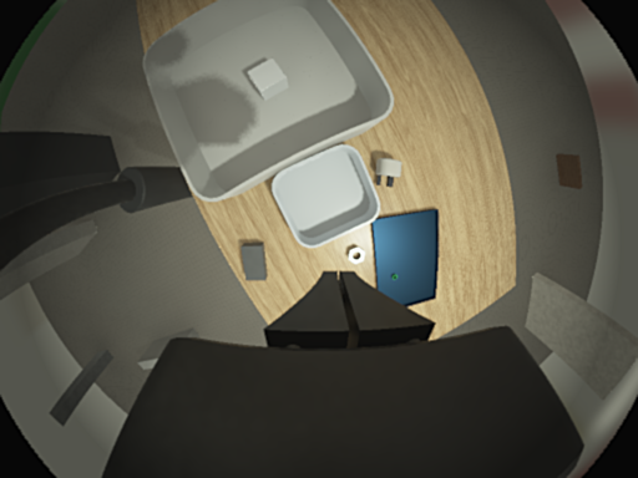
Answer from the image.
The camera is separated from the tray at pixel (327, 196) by 34.8 centimeters.
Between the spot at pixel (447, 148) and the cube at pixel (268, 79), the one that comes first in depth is the cube at pixel (268, 79).
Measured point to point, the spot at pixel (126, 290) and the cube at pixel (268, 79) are 187.5 centimeters apart.
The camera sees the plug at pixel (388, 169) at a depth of 30.8 centimeters.
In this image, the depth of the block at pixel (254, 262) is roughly 35.1 centimeters.
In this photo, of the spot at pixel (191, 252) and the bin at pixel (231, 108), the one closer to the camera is the bin at pixel (231, 108).
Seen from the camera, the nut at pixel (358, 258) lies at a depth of 37.6 centimeters.
